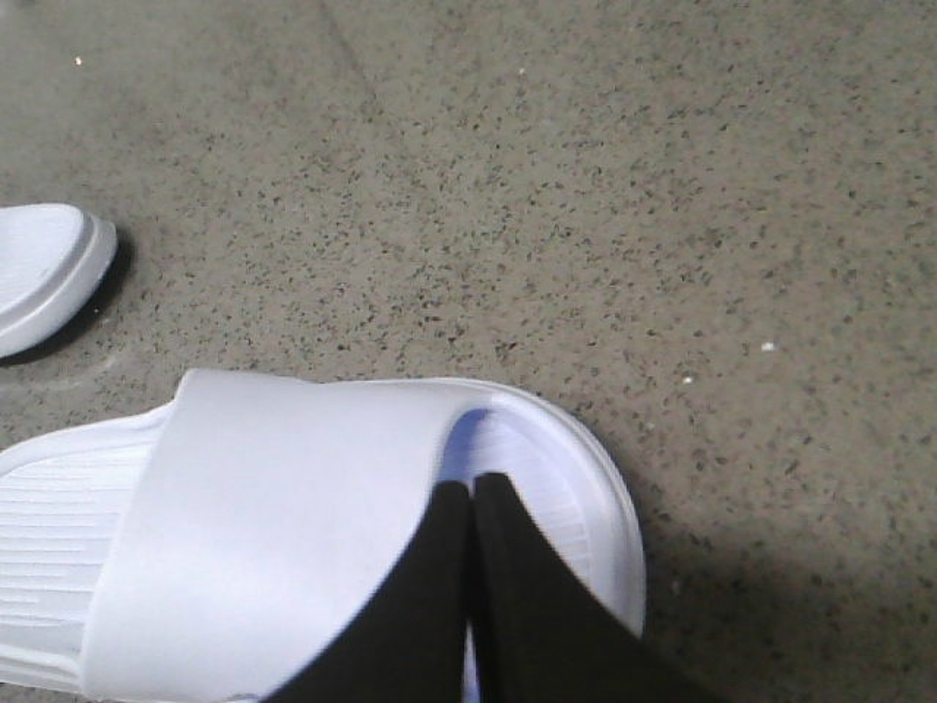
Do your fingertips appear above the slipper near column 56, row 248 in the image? No.
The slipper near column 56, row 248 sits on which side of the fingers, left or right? My answer: left.
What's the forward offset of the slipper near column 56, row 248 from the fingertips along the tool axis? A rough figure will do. Something like 22 centimeters.
